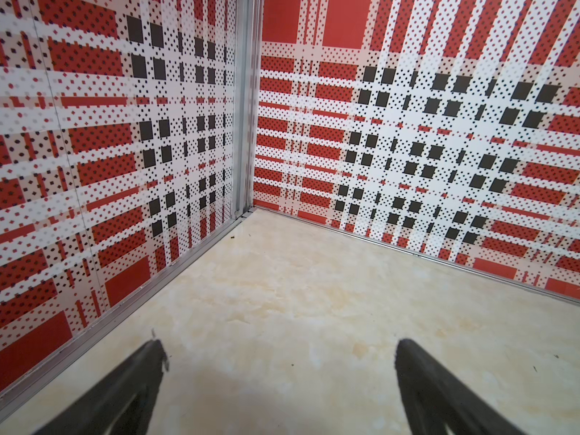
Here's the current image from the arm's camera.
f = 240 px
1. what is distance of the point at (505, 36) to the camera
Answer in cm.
36.1cm
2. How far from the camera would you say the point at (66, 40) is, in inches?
8.1in
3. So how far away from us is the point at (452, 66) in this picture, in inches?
15.4in
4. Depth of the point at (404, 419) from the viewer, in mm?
221mm
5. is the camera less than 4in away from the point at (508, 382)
no
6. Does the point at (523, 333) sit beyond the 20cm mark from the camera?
yes
